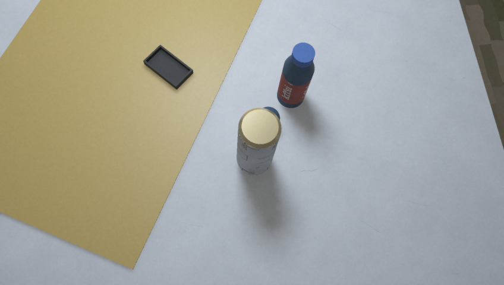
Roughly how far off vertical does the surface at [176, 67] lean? around 90°
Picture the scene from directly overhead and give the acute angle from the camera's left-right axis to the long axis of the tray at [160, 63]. around 39°
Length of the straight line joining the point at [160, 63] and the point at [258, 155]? around 10 inches
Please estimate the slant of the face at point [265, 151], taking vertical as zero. around 0°
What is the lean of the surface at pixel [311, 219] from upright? around 90°
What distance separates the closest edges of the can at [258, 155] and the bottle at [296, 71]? around 3 inches
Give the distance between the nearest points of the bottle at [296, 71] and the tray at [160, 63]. around 5 inches
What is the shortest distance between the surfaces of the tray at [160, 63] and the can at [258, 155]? around 5 inches
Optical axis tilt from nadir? around 19°
